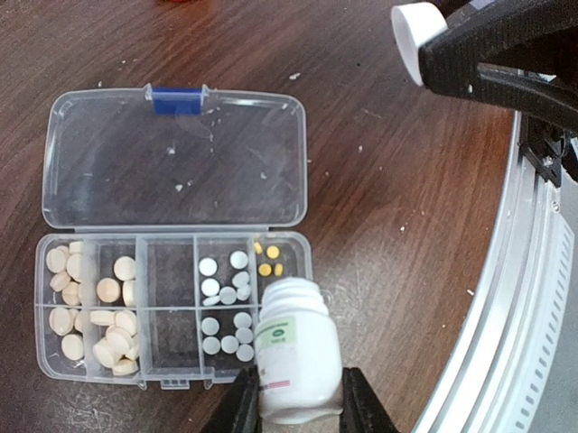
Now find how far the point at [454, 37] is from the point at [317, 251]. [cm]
11.7
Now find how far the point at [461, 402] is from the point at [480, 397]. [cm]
1.9
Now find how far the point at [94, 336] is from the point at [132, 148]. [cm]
9.6
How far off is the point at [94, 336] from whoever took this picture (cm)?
10.6
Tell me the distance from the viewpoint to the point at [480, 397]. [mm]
159
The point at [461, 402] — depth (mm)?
155
